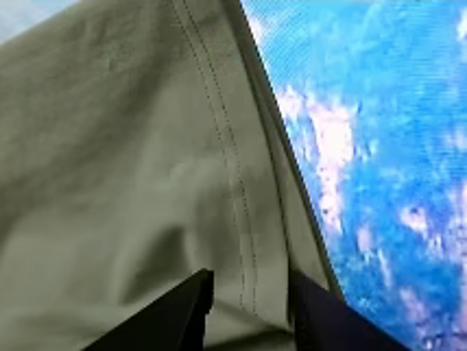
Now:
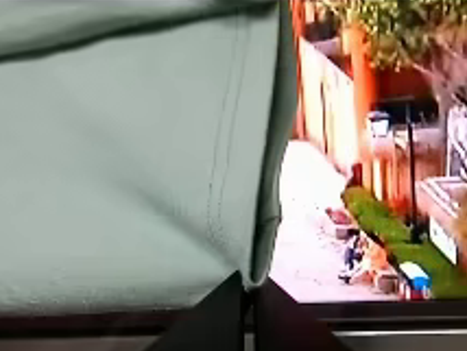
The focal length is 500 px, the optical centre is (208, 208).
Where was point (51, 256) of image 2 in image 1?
out of view
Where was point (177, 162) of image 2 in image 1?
out of view
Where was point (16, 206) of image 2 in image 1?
out of view
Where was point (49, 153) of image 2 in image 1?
out of view
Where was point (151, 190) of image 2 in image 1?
out of view
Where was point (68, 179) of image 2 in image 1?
out of view
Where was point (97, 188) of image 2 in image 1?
out of view
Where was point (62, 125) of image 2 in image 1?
out of view
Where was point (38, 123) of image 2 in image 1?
out of view
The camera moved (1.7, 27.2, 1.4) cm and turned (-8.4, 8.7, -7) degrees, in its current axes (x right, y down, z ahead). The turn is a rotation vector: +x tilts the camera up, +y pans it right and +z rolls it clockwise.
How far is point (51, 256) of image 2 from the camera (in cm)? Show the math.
In image 1: out of view, so can't triangulate
Depth by eye ≈ 21.1 cm
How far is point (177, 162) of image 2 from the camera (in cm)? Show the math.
In image 1: out of view, so can't triangulate
Depth by eye ≈ 18.8 cm
